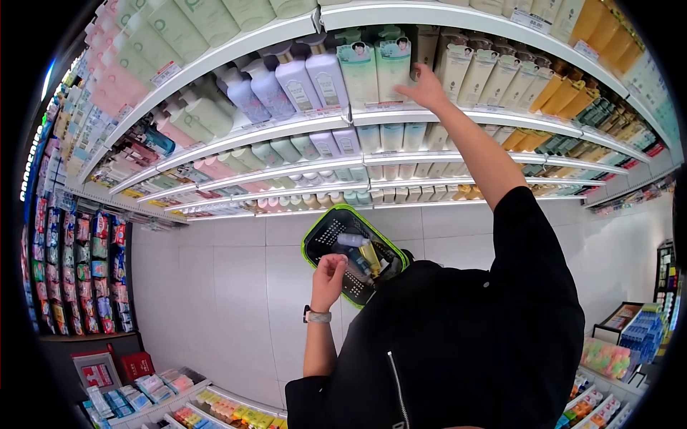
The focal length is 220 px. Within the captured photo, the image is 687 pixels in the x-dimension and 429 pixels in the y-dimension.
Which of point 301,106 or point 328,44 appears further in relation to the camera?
point 301,106

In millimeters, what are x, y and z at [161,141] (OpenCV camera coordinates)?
(-739, -295, 560)

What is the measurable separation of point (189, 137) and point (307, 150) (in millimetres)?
441

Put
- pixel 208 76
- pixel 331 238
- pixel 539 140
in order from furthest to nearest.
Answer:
pixel 331 238, pixel 539 140, pixel 208 76

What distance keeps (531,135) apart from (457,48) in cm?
52.3

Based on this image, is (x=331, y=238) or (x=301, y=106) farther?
(x=331, y=238)

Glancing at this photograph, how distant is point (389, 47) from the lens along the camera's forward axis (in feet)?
1.121

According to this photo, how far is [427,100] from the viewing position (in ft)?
1.278

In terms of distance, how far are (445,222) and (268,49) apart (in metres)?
1.324

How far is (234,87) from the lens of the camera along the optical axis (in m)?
0.429

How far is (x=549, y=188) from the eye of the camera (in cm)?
104.3

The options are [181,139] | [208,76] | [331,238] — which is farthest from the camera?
[331,238]

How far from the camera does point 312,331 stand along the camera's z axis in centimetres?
44.5

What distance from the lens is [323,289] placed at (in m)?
0.477

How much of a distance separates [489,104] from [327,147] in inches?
21.72

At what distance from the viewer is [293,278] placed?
5.414ft

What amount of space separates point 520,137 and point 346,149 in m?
0.672

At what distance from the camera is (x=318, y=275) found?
1.636ft

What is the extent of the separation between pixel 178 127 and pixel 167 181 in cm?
59.2

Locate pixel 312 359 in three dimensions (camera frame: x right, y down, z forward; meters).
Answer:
(-0.096, 0.325, 0.427)

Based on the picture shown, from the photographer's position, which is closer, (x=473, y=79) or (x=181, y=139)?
(x=473, y=79)

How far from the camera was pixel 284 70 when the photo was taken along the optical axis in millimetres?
398

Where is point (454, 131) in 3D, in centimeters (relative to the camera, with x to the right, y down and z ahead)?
(19.5, -17.0, 37.1)
